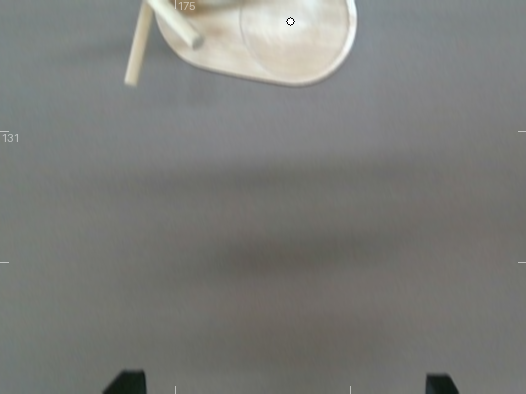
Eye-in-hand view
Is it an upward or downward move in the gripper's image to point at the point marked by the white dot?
Shift up.
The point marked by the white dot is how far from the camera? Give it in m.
Roughly 0.515 m from the viewpoint.
